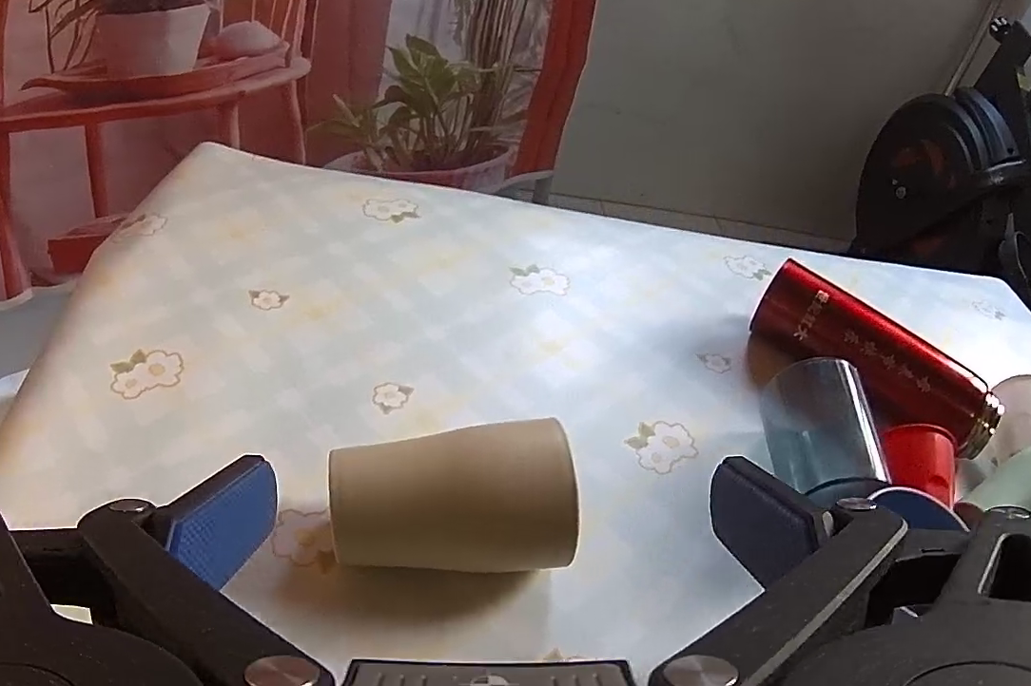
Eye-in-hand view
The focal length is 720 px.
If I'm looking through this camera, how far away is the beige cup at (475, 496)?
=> 289 millimetres from the camera.
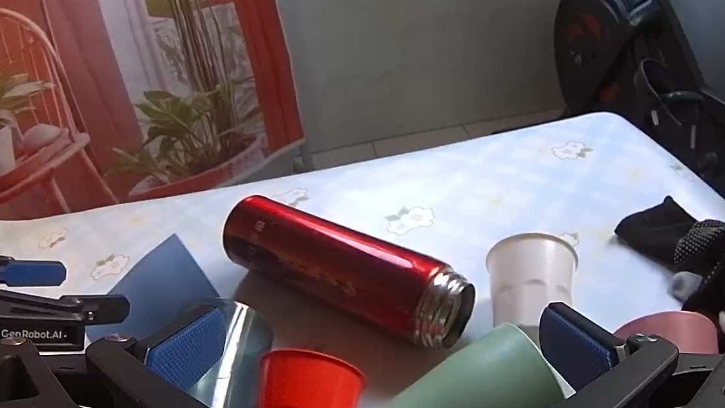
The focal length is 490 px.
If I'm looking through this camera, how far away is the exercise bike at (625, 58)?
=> 996 millimetres from the camera.
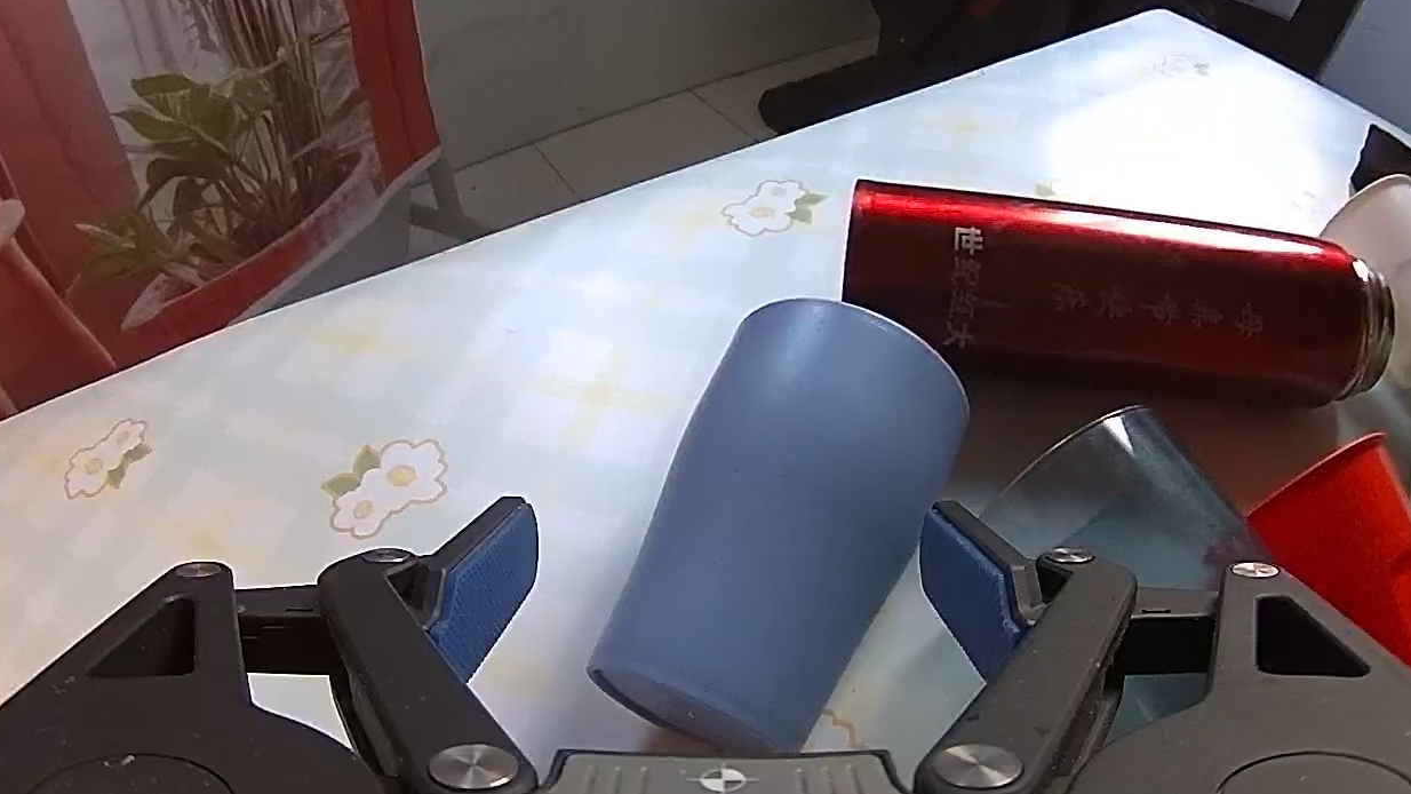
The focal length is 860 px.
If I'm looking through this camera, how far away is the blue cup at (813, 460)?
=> 193 millimetres from the camera.
